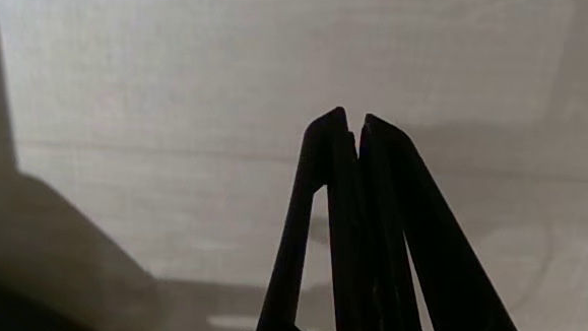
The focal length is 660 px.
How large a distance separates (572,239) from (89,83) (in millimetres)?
389

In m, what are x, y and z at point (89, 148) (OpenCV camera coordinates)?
(-0.150, -0.012, 0.483)

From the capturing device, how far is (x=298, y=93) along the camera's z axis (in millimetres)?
459

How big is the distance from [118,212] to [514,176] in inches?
12.05

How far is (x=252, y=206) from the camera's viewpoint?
1.671 ft

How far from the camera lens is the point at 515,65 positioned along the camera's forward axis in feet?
1.46

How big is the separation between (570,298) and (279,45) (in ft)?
1.09

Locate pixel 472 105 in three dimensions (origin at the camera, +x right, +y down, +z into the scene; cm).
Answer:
(12.7, -4.3, 46.2)

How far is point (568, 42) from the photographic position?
436 mm

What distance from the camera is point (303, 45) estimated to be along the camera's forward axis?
1.445 ft

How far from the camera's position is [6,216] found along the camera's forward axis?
0.52m

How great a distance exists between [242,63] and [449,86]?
0.14 meters

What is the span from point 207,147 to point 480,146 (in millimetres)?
201

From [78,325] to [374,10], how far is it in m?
0.37

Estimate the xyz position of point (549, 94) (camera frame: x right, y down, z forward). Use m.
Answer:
(0.181, -0.050, 0.457)

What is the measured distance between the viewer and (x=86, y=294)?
55.9 centimetres

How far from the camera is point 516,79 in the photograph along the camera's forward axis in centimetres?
45.1

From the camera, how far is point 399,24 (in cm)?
43.2
